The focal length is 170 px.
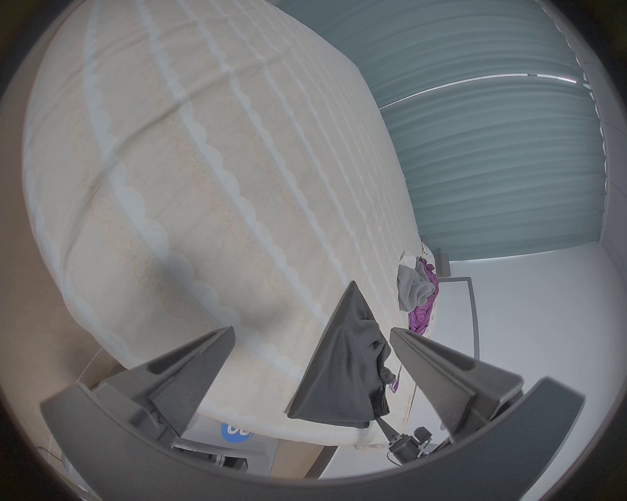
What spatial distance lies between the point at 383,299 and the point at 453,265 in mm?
1765

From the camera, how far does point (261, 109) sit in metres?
0.17

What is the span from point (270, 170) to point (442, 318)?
1.61 metres

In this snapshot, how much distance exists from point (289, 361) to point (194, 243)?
15.2 cm

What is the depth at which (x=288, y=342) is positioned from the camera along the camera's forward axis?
16.8 centimetres

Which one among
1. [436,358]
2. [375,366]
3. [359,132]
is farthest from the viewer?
[359,132]

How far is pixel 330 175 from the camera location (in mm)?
271

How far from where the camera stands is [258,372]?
13.5 cm

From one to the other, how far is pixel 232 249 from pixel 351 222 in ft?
0.74

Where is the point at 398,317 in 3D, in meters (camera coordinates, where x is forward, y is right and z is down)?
(0.523, 0.292, 0.230)

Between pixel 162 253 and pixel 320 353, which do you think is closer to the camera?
pixel 162 253

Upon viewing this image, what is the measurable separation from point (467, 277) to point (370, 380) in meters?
1.70

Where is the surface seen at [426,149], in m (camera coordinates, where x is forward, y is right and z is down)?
(1.135, 0.964, -0.856)

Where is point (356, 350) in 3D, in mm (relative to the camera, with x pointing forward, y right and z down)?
(248, 70, 163)

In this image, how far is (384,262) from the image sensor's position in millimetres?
437

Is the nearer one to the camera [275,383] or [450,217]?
[275,383]

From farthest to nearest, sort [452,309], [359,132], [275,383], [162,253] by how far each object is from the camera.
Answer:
[452,309]
[359,132]
[275,383]
[162,253]

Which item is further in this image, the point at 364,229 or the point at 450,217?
the point at 450,217

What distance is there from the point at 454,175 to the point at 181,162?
70.34 inches

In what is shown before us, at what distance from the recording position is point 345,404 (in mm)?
220

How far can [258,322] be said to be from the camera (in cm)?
14.5

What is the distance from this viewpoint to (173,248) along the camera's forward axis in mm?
98

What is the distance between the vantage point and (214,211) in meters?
0.12
